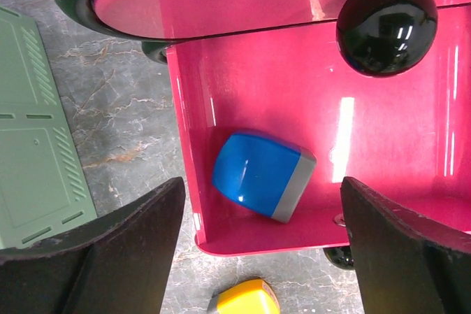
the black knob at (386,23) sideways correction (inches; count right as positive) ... 1.4
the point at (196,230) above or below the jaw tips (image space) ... below
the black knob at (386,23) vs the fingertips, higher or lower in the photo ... higher
